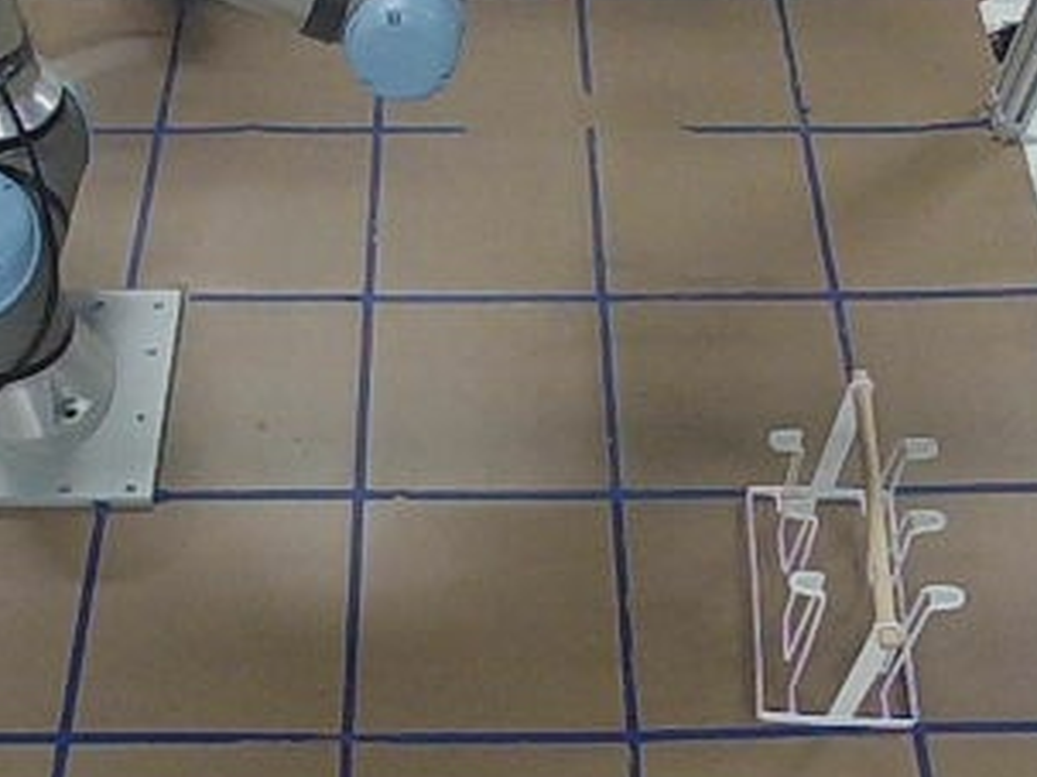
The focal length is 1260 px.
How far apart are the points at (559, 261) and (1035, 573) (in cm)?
55.9
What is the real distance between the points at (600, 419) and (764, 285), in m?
0.24
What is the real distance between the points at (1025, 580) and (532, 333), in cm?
51.9
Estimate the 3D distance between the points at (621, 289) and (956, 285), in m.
0.34
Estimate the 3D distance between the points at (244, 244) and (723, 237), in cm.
50.8
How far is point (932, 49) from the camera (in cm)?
148.2
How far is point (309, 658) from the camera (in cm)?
109.8
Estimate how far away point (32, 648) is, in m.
1.11
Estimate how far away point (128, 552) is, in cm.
115.3
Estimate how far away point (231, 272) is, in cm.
131.5
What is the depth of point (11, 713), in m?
1.07
